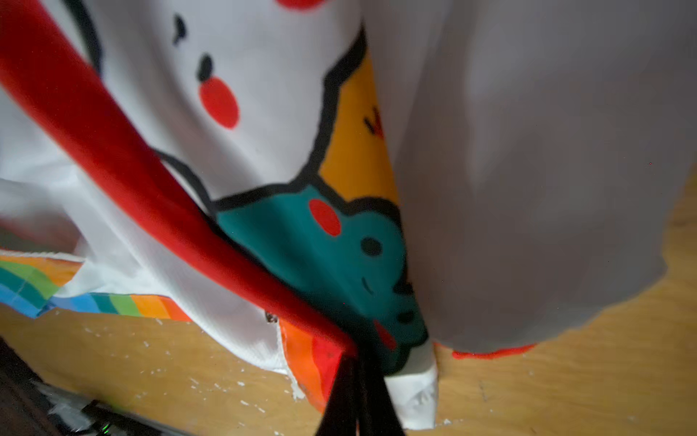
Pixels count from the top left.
Q1. How far does the camera sit from the spot at pixel column 596, row 388 in cm? Reply in plain English.
A1. Estimated at 10.5 cm.

Q2. How far does the camera sit from the spot at pixel column 126, row 282 in cm? Reply in plain English.
A2. Estimated at 18.4 cm.

Q3. How far does the camera sit from the spot at pixel column 570, row 418 in cm? Reply in plain English.
A3. Estimated at 11.6 cm.

Q4. How far does the camera sit from the spot at pixel column 515, row 348 in cm? Reply in plain English.
A4. Estimated at 10.6 cm.

Q5. How far does the camera sit from the spot at pixel column 611, row 341 in cm? Reply in plain English.
A5. Estimated at 9.4 cm.

Q6. How far does the camera sit from the spot at pixel column 222, row 416 in cm? Reply in plain English.
A6. Estimated at 25.5 cm.

Q7. What is the depth value of the spot at pixel column 135, row 379 in cm? Reply in plain English.
A7. Close to 29.5 cm.

Q8. In the actual world, the spot at pixel column 611, row 341 is how far from the spot at pixel column 570, row 418 in cm? Reply in plain English.
A8. ~5.0 cm

